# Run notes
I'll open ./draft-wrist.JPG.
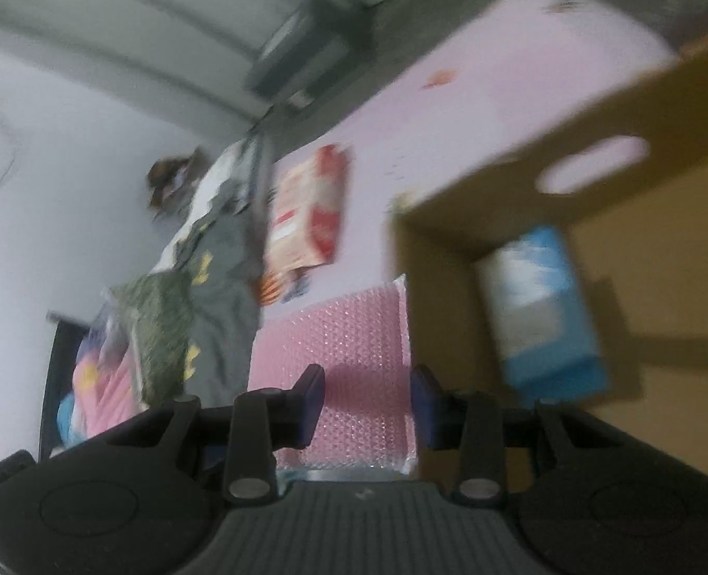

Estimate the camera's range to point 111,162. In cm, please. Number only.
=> 247.6
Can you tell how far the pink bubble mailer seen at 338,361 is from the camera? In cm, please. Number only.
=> 14.5
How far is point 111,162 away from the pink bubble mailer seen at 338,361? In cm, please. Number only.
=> 314.0
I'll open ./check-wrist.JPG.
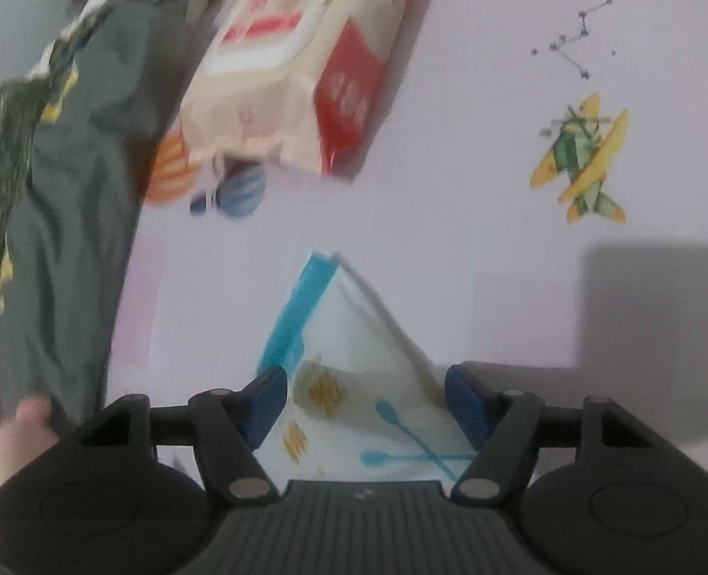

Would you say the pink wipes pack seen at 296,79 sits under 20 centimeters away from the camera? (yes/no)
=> yes
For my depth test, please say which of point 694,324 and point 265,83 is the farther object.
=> point 265,83
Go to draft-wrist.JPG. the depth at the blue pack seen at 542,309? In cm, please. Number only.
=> 26.0
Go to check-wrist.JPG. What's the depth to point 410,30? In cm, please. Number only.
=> 19.0
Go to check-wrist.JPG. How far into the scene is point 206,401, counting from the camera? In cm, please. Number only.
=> 8.7
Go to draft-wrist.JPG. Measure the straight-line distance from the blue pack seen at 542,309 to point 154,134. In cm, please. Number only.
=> 286.2
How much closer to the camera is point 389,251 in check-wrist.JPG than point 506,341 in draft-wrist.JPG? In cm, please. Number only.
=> 10.0
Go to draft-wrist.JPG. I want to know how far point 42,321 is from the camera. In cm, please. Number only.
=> 192.1
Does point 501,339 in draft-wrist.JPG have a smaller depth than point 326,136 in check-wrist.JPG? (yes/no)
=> no
